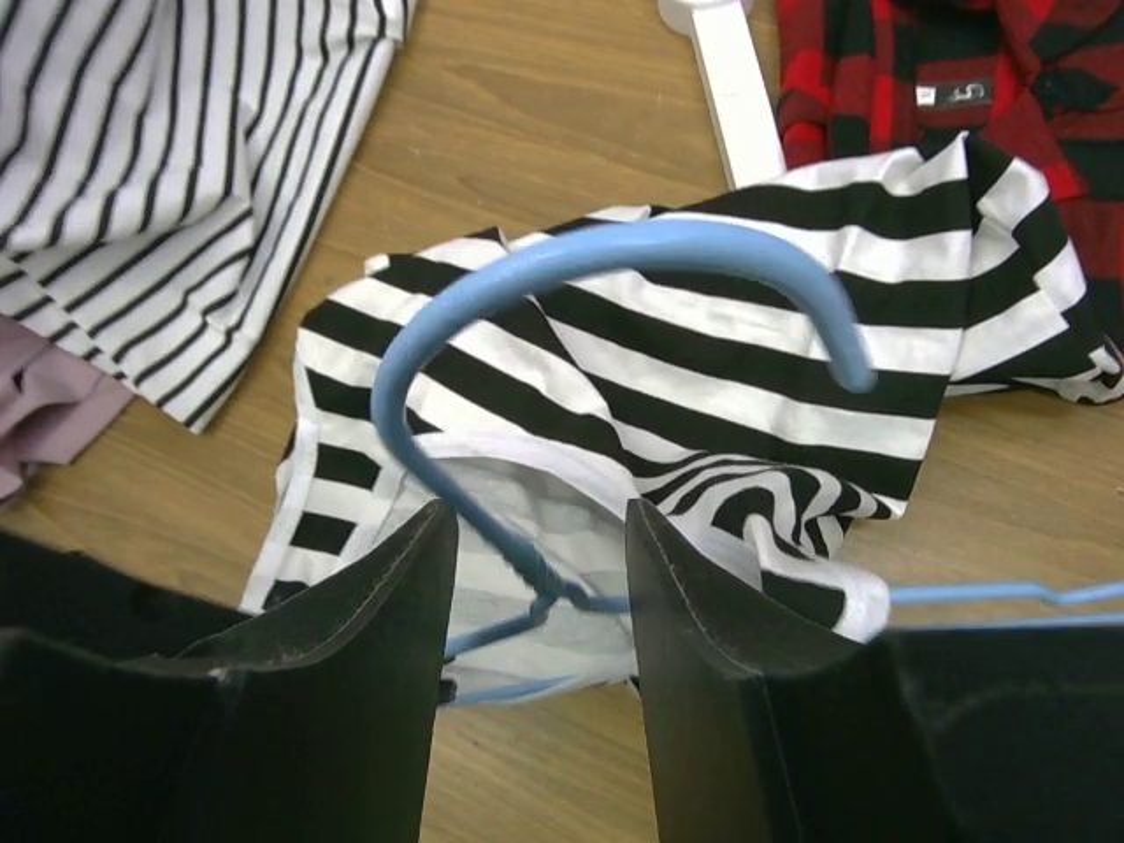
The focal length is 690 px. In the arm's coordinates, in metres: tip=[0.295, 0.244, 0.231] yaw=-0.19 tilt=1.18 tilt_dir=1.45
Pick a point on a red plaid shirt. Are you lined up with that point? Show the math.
Red plaid shirt: at (880, 74)
Going straight down, the gripper lands at: (633, 588)
Offset right in the picture ≈ 0.148 m
Offset up in the picture ≈ 0.260 m
Picture right, in the arm's axes = (cos(yaw), sin(yaw)) = (cos(-0.19), sin(-0.19)) = (0.982, -0.189)
Picture up, in the arm's axes = (-sin(yaw), cos(yaw)) = (0.189, 0.982)
Move = offset right · picture right + offset up · picture up = 0.148 · (0.982, -0.189) + 0.260 · (0.189, 0.982) = (0.194, 0.227) m
New position = tip + move = (0.295, 0.244) + (0.194, 0.227) = (0.489, 0.471) m
Distance to move = √(0.194² + 0.227²) = 0.299 m
Lined up (within 0.02 m)? 0.299 ≥ 0.02, so no
